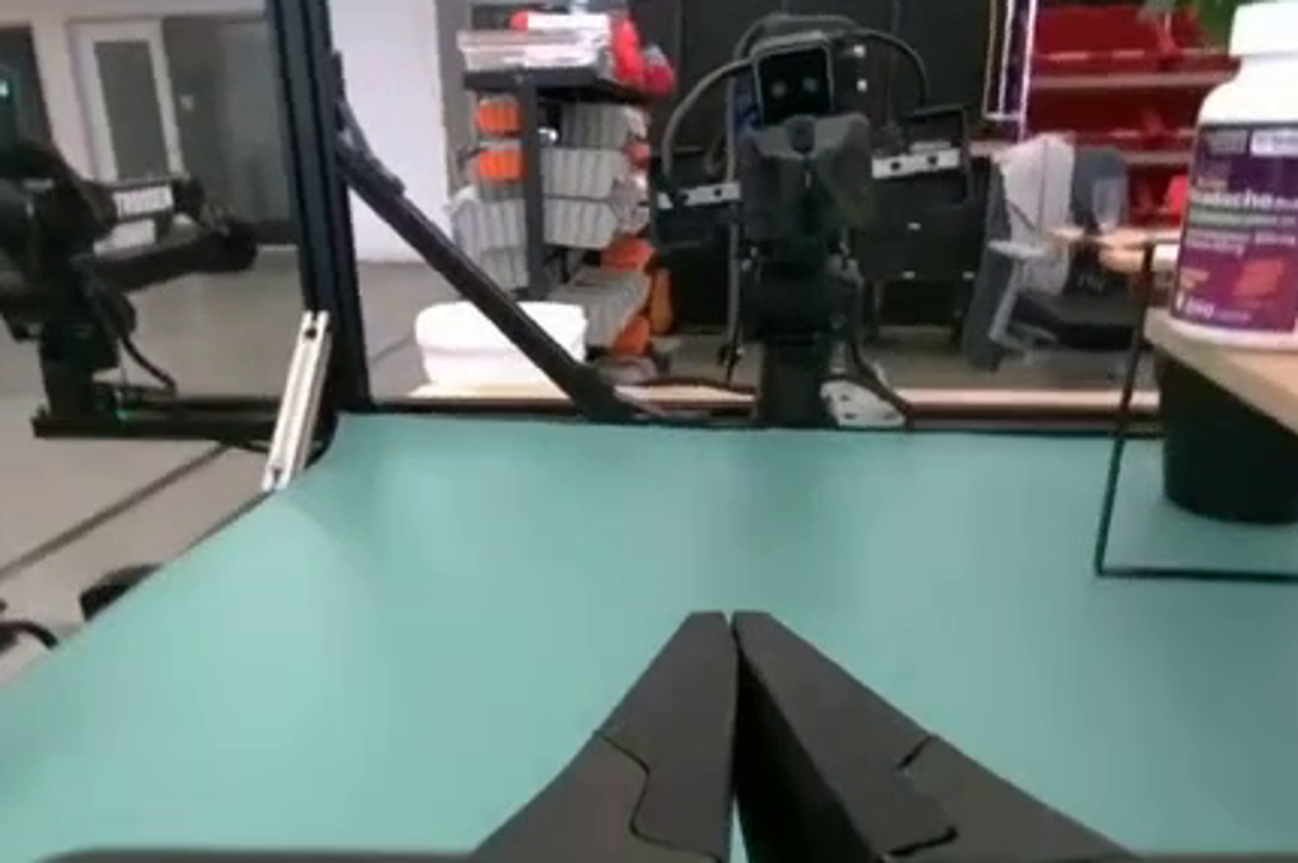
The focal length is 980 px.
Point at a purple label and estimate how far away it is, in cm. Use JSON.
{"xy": [1266, 161], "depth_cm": 36.6}
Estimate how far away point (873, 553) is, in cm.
55.9
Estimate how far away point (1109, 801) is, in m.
0.359
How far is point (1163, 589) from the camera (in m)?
0.511
